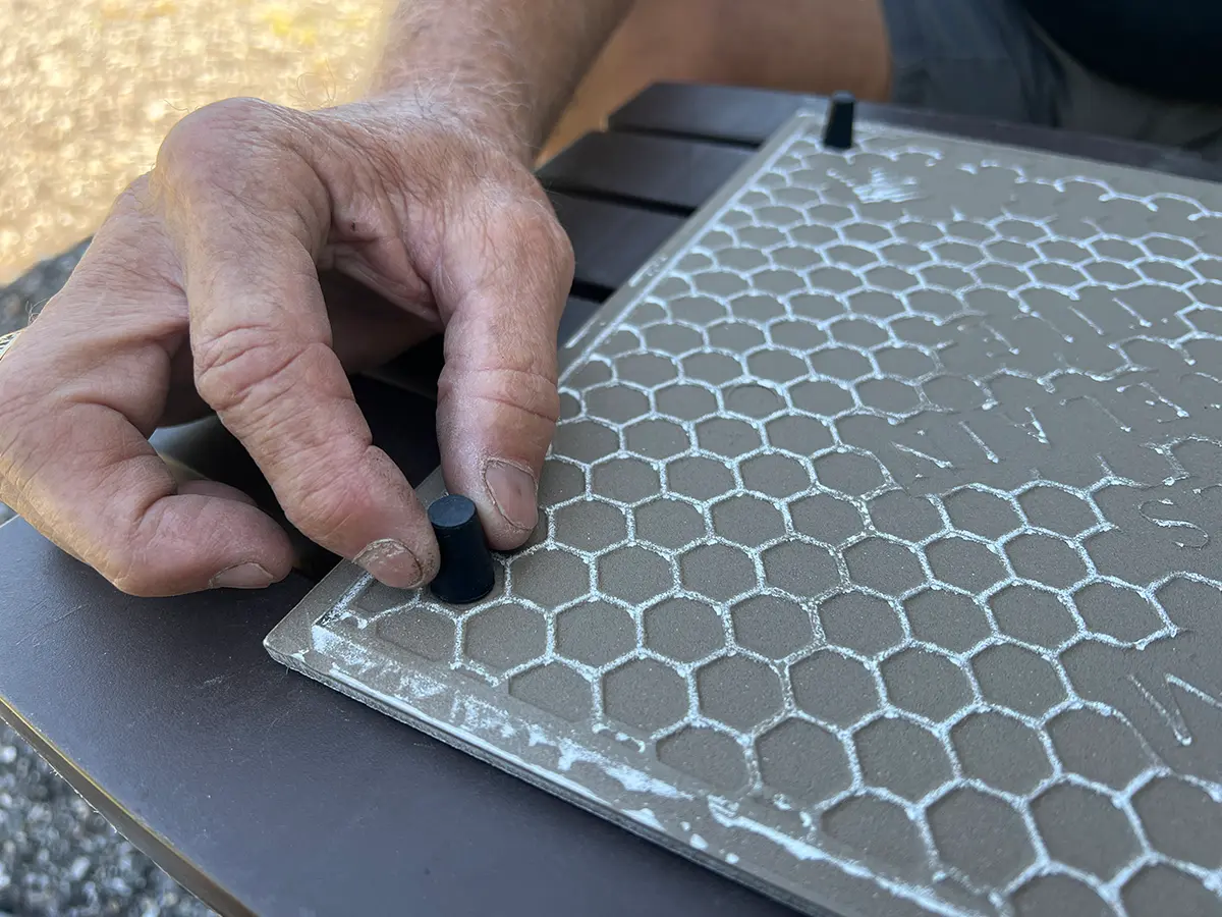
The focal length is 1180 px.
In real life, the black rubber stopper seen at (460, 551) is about 22 mm long.
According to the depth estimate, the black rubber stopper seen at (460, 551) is 231 mm from the camera.
